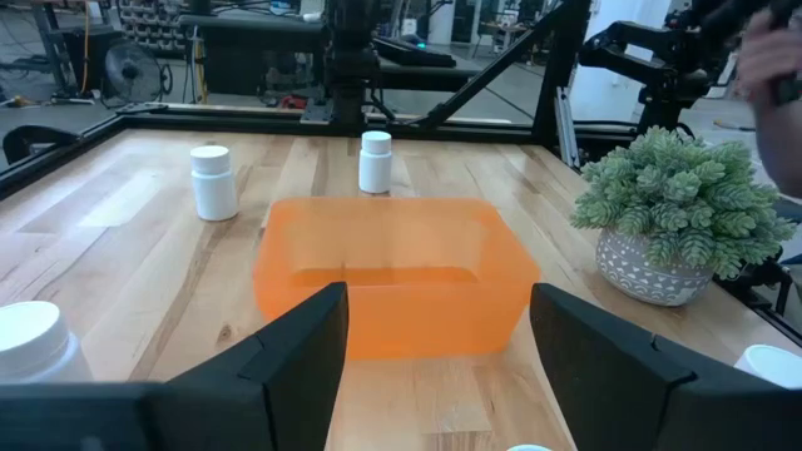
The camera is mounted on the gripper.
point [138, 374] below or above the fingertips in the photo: below
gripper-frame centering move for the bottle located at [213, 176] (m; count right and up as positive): -0.21, -0.03
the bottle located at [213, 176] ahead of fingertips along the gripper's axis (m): 0.31
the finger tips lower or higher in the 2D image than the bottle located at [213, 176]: lower
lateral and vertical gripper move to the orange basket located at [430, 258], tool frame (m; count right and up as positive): 0.01, -0.10
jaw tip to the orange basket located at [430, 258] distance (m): 0.27
